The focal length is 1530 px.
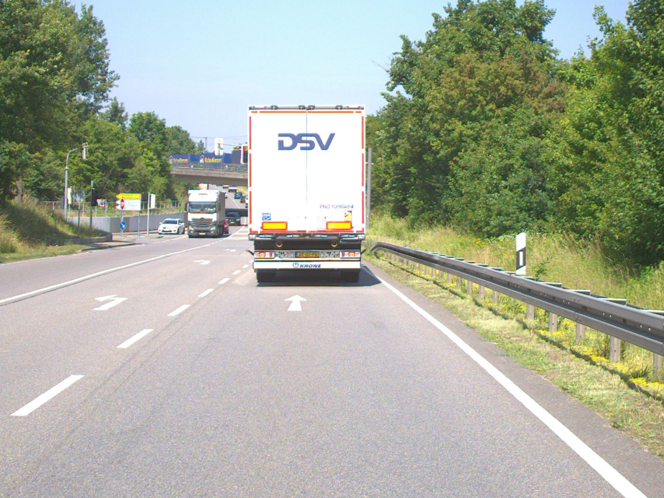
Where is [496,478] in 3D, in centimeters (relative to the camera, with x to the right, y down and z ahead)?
(96, 133, 895)

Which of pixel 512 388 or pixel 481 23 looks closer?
pixel 512 388

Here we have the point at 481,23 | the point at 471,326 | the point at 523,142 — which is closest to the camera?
the point at 471,326

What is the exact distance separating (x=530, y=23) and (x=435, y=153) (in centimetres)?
802

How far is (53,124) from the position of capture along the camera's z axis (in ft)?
254

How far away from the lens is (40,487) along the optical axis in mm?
8686

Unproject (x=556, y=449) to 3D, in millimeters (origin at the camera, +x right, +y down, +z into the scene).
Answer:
(1471, 1303, 10053)

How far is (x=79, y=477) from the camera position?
8.96 metres

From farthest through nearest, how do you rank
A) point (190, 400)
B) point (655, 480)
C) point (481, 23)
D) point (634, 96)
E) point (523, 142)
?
point (481, 23) → point (523, 142) → point (634, 96) → point (190, 400) → point (655, 480)

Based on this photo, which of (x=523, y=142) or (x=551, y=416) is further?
(x=523, y=142)

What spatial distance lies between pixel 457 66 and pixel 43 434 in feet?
216

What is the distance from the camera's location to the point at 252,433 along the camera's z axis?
425 inches

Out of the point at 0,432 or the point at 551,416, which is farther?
the point at 551,416

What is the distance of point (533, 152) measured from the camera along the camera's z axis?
52350 millimetres

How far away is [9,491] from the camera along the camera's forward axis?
8519 mm

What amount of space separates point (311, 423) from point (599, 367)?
4525 mm

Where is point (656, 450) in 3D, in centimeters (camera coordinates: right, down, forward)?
(213, 132, 1007)

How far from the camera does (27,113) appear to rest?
231ft

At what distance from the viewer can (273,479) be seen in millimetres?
8863

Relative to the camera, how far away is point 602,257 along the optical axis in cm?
3169

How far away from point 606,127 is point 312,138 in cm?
686

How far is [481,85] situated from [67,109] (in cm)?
2002

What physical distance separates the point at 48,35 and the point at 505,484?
2469 inches
